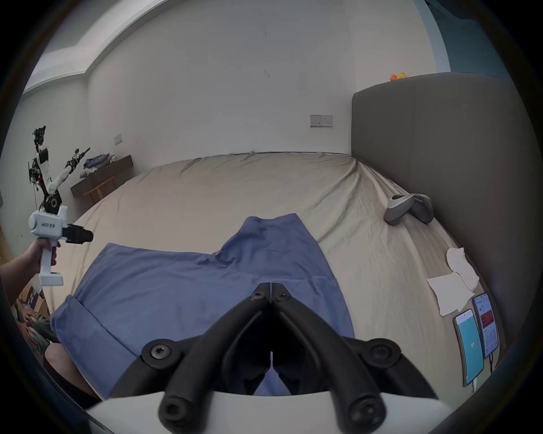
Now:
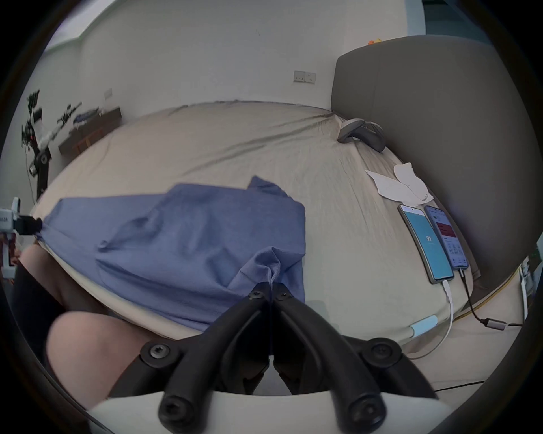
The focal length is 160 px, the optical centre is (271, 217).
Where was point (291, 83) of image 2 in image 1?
[308, 129]
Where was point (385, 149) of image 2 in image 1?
[433, 221]
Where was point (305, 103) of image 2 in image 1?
[324, 150]
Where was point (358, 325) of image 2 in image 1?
out of view
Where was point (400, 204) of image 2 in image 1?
[455, 315]
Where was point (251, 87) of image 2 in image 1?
[266, 137]
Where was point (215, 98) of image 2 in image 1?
[229, 150]
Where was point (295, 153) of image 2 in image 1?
[354, 272]
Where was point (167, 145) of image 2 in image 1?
[185, 244]
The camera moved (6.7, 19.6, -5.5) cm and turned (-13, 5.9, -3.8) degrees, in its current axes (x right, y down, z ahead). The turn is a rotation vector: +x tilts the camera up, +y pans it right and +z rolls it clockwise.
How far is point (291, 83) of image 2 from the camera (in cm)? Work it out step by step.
In image 1: (308, 129)
Lens distortion: too large to triangulate
Depth by eye ~ 100.3 cm
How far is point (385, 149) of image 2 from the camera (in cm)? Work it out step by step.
In image 1: (433, 221)
Lens distortion: too large to triangulate
Depth by eye ~ 45.4 cm
